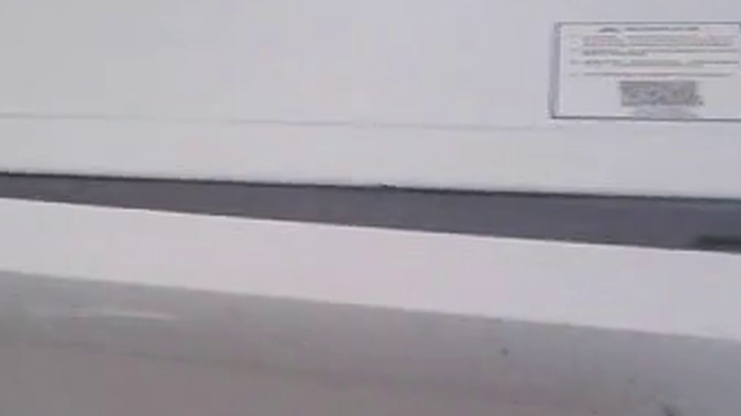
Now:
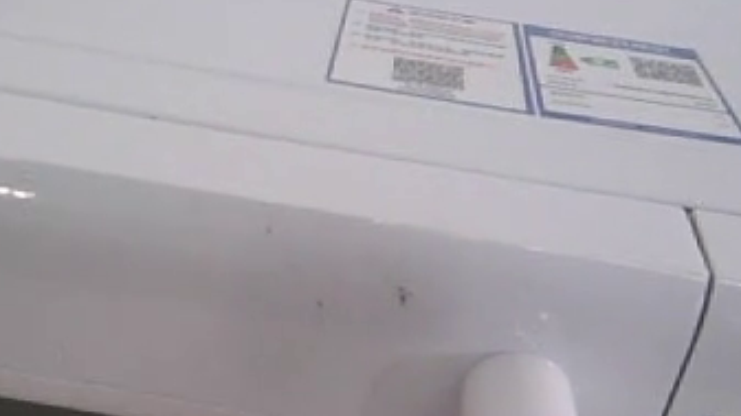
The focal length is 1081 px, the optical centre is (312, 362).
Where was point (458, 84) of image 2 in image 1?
[695, 101]
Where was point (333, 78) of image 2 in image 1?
[557, 114]
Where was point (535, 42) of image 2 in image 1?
out of view
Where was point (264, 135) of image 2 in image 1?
[501, 187]
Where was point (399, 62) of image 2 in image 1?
[625, 86]
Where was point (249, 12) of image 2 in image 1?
[458, 54]
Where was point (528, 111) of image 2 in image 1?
out of view
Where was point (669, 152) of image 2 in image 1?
out of view
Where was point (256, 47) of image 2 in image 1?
[473, 91]
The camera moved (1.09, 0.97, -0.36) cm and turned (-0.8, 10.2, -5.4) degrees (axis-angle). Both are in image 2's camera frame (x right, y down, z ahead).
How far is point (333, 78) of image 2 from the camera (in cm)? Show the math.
In image 1: (557, 114)
Lens distortion: small
With the camera's turn undone = (557, 114) rotated by (0.8, -10.2, 5.4) degrees = (383, 119)
Shift in x = 383 - 333 = 50 px
Pixels from centre = 383 - 312 = 71 px
Depth = (focal length * move right - pixels from centre * move ahead) / shift = (1081 * 1.09 - 71 * (-0.36)) / 50 = (1178.29 - (-25.56)) / 50 = 1203.85 / 50 = 24.1 cm
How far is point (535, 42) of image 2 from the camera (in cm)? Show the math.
In image 1: out of view, so can't triangulate
Depth: about 27.5 cm
